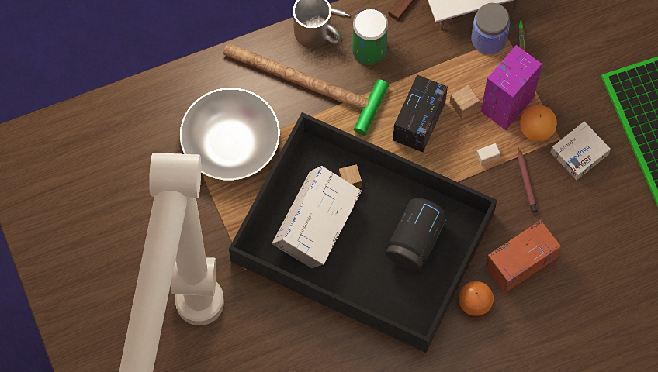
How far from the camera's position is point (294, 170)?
3.559m

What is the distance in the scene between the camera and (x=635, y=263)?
3.497m

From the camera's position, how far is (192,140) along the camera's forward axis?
11.703 ft

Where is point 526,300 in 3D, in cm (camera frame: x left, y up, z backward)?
(-36.4, -21.1, -347.3)

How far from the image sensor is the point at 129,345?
9.587 feet

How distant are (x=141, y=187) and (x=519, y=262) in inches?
28.49

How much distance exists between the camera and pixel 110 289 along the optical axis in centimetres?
348.3

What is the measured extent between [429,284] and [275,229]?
1.005 ft

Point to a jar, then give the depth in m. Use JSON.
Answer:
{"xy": [416, 234], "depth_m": 3.433}

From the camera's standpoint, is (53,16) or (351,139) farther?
(53,16)

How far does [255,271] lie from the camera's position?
3481 mm

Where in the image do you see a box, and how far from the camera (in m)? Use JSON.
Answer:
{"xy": [420, 113], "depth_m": 3.517}

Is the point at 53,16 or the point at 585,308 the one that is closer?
the point at 585,308

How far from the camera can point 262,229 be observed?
138.53 inches

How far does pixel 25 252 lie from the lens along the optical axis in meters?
3.509

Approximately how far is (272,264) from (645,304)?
2.268 ft

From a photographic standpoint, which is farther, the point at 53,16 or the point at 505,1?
the point at 53,16

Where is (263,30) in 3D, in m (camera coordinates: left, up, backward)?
(0.127, 0.302, -3.668)

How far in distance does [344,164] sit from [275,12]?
3.548 feet
